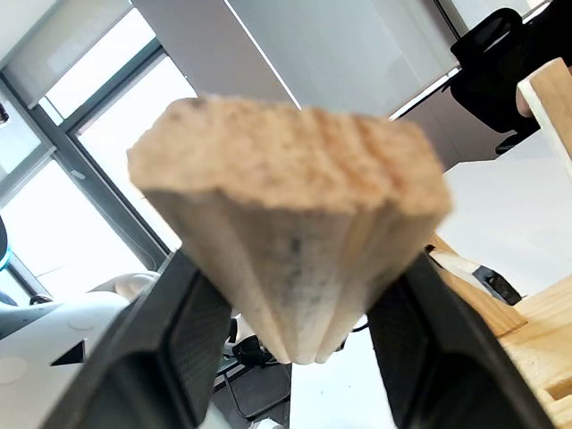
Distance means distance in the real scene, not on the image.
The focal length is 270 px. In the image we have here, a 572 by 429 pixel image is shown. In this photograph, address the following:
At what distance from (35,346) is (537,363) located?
42.2cm

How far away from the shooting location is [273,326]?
86 millimetres

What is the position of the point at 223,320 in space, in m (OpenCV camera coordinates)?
(-0.019, 0.027, 0.080)

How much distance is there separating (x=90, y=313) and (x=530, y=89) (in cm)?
47.7

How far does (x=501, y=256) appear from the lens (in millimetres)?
412

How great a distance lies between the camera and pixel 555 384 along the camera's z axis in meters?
0.215

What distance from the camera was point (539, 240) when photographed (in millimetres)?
391

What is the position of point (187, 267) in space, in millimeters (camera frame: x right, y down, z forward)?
(-25, 10, 66)

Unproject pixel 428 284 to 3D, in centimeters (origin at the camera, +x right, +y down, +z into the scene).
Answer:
(3.2, 1.3, 6.3)

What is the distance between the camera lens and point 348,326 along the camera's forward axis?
90 mm

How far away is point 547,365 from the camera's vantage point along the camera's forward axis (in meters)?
0.230

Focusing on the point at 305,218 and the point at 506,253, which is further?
the point at 506,253

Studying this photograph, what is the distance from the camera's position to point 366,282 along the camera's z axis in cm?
6.5

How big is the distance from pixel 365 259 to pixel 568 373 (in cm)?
28.7

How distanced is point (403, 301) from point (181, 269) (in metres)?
0.053

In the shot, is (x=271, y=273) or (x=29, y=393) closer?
(x=271, y=273)

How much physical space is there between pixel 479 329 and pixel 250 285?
4.9cm

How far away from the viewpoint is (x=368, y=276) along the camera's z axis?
63 millimetres

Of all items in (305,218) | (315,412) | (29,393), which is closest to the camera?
(305,218)

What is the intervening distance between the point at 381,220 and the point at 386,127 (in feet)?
0.071

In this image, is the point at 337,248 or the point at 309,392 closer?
the point at 337,248

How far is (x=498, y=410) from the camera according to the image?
46 mm

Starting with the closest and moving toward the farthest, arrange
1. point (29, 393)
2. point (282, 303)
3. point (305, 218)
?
point (305, 218) → point (282, 303) → point (29, 393)
